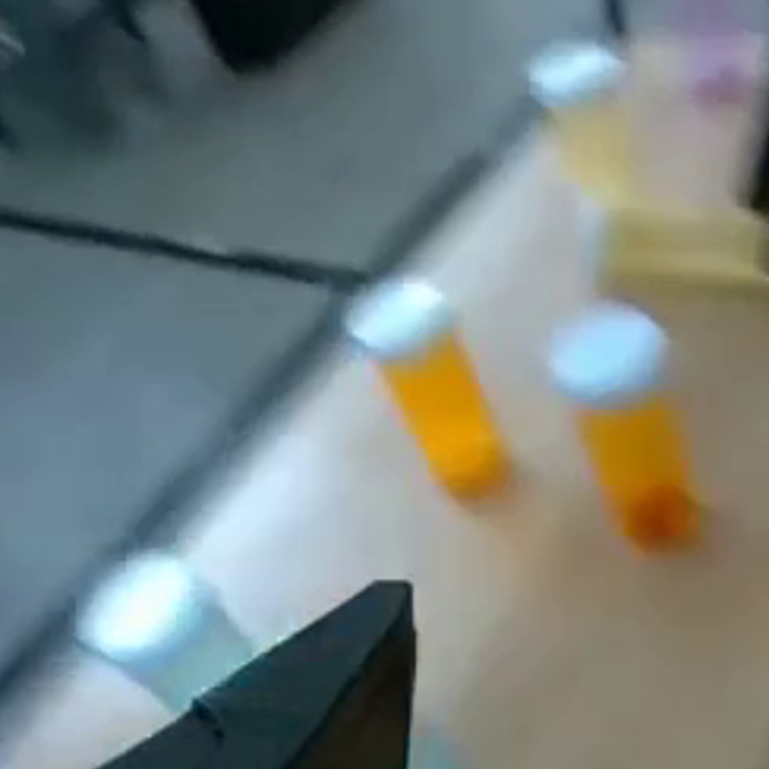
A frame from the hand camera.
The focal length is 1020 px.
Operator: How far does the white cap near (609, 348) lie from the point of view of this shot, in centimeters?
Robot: I'd estimate 23.1 cm.
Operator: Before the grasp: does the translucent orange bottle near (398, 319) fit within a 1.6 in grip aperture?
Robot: yes
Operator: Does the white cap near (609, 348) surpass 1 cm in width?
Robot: yes
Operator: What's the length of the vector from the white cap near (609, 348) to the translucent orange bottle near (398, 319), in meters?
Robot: About 0.060 m apart.
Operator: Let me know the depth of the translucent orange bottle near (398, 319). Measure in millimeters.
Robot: It's 260 mm away.
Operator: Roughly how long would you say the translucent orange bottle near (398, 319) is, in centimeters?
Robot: Roughly 6.4 cm.
